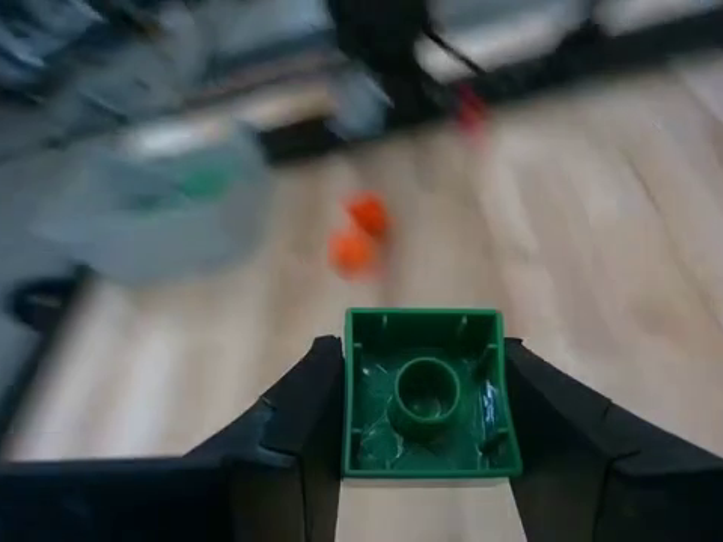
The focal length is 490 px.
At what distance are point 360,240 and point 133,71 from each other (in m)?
3.792

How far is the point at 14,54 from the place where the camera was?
8.956ft

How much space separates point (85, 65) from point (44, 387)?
4.073 metres

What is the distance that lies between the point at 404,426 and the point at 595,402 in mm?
32

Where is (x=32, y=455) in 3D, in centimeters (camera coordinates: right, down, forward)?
(-26.6, 15.0, 40.0)

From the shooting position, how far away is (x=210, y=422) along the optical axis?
0.365m

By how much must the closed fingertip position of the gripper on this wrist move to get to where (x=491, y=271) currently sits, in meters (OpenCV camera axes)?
(0.087, -0.020, 0.265)

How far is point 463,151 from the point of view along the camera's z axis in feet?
1.580

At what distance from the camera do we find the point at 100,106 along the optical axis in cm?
324.2

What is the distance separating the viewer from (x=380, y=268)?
0.412 m

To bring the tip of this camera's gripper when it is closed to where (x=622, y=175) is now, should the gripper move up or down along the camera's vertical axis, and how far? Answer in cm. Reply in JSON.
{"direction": "up", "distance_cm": 10.0}

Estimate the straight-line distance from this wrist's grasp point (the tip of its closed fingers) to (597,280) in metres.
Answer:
0.278

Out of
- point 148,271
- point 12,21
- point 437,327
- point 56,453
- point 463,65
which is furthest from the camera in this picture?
point 12,21

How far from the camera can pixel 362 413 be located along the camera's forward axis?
92 millimetres

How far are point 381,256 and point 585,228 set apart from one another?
16.5 cm

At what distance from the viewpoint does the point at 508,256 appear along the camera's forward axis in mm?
378

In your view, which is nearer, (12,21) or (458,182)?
(458,182)

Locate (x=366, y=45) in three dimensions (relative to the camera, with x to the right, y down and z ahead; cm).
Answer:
(0.5, -21.0, 45.6)

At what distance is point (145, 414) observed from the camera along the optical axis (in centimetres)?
39.1

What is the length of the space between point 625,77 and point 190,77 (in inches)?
124.66

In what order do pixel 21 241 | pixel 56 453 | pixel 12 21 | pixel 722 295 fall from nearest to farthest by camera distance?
pixel 722 295, pixel 56 453, pixel 21 241, pixel 12 21

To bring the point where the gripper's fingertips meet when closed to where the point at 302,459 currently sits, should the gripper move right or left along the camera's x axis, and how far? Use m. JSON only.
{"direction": "left", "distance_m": 0.021}

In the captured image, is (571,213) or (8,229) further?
(8,229)

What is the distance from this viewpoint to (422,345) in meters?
0.099

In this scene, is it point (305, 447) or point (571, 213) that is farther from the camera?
point (571, 213)

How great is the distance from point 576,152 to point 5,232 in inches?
115.36

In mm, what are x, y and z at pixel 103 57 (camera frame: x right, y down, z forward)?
(-1955, -1616, 3754)
